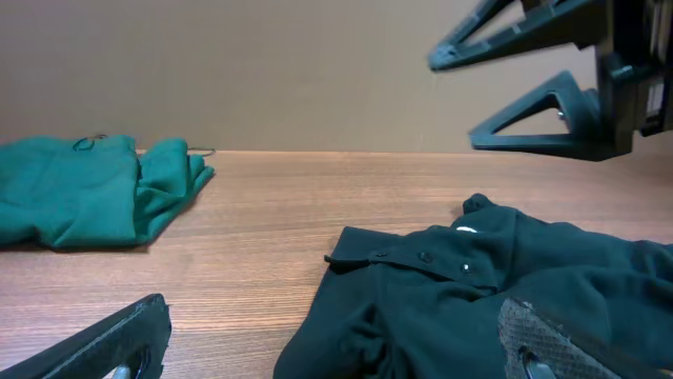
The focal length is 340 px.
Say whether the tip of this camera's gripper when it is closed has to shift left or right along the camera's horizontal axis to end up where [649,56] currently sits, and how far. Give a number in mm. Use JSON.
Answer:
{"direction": "right", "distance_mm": 145}

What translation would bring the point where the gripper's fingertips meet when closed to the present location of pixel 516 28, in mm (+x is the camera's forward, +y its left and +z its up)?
(62, -84, 109)

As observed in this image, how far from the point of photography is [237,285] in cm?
33.2

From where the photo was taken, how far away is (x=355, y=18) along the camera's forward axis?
0.517 m

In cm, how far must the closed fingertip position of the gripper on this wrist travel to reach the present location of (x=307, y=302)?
23.9

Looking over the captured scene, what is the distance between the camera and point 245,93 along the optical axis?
555 millimetres

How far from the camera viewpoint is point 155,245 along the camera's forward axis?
37.3 cm

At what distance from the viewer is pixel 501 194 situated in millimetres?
535

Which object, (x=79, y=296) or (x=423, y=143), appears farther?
(x=423, y=143)

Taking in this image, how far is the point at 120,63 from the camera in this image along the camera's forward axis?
0.508 m

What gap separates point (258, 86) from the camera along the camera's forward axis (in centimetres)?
55.2

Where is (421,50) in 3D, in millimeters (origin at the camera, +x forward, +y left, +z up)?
(555, -136, 229)

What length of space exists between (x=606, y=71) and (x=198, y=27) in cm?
50.4

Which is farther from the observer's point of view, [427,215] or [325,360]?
[427,215]

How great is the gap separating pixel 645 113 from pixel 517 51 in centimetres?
8.2

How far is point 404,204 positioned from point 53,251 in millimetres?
417

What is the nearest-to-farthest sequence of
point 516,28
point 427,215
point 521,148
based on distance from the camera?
point 516,28 < point 521,148 < point 427,215

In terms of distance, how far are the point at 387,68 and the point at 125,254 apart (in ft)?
1.498

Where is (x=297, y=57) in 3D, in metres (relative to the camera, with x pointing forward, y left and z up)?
(0.535, 0.064, 0.209)

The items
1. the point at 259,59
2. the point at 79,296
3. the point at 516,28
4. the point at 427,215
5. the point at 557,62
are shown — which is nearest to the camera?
the point at 516,28

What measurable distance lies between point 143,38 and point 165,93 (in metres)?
0.082

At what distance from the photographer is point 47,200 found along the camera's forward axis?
371 millimetres

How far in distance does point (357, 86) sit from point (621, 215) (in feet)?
1.487

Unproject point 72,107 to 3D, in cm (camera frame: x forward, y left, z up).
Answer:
(53.1, 41.8, 13.0)

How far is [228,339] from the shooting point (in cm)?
28.1

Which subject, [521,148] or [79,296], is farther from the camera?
[79,296]

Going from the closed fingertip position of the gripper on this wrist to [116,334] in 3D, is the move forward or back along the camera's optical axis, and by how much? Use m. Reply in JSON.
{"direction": "back", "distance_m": 0.022}
